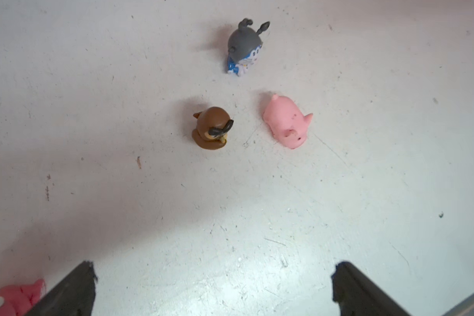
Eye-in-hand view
- Left or right: which way does the brown figurine seen at [213, 120] travel to reach the pink pig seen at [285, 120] in this shot?
- Right
- To get the pink pig to the grey-capped figurine seen at [244, 42], which way does it have to go in the frame: down or up?
- Up
- With the gripper camera view in mind, would the pink pig be narrower than 2 cm? Answer yes or no.
- No
- Compared with the brown figurine seen at [213, 120], is the grey-capped figurine seen at [244, 42] down or up in the picture?
- Up
- Is the brown figurine seen at [213, 120] narrow enough for a 6 cm grip? Answer yes or no.
- Yes
